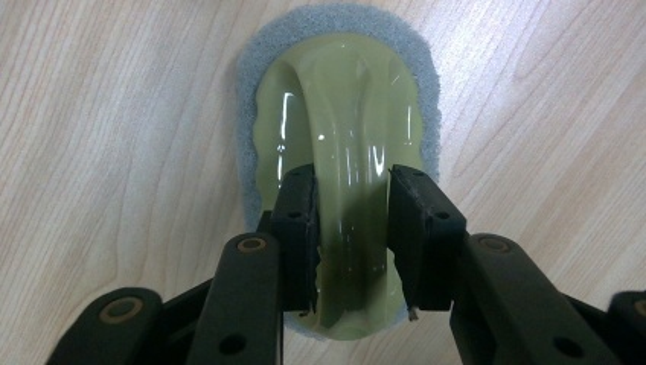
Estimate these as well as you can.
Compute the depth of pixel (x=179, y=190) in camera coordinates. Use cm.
about 15.1 cm

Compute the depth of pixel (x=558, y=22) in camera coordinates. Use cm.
about 14.1 cm

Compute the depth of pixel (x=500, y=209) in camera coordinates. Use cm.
about 15.8 cm

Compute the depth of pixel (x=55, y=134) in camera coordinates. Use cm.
about 14.3 cm

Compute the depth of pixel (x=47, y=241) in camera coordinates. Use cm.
about 15.4 cm

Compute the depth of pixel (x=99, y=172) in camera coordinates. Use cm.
about 14.8 cm

